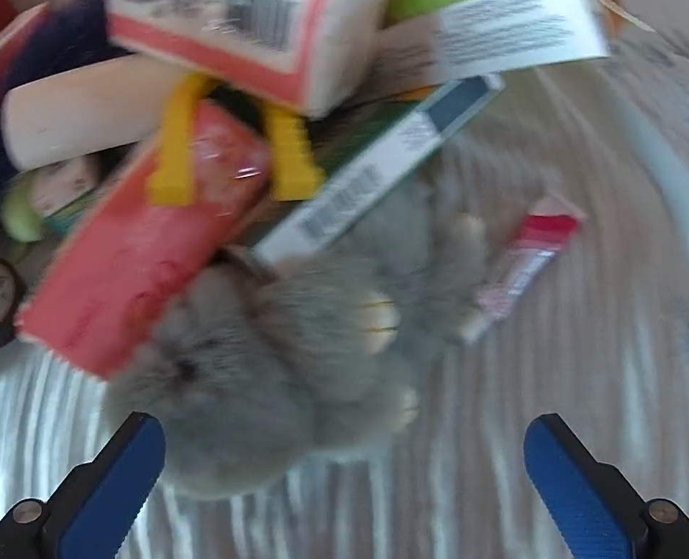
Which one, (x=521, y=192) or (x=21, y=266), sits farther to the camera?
(x=21, y=266)

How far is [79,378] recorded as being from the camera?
0.19 metres

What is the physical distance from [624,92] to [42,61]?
35.2 centimetres

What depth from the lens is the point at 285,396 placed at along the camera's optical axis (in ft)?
0.39

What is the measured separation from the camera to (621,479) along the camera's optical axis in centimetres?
7.3

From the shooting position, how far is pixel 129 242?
135mm

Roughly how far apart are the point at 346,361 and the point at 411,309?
38 millimetres

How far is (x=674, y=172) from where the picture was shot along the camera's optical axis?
0.19m

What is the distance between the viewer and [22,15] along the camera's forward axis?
22.6 cm

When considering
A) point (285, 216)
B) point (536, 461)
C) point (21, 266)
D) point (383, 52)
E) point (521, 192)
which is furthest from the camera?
point (21, 266)

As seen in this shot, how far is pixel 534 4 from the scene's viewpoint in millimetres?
109

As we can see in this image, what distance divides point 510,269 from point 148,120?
172mm

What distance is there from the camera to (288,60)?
133 mm

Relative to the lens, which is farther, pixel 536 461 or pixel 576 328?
pixel 576 328

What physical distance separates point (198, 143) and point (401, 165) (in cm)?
7.5

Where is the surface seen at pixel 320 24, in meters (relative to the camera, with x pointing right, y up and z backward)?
(-0.008, 0.080, -0.122)

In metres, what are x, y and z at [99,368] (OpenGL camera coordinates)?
(-0.079, -0.029, -0.126)

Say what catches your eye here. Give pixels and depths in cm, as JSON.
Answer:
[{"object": "grey plush toy", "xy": [280, 366], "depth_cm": 11.9}, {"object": "long white-and-blue box", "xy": [380, 172], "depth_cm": 15.3}, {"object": "pink tissue pack", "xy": [137, 258], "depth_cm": 13.5}, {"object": "small pink tube", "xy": [524, 265], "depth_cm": 17.7}]
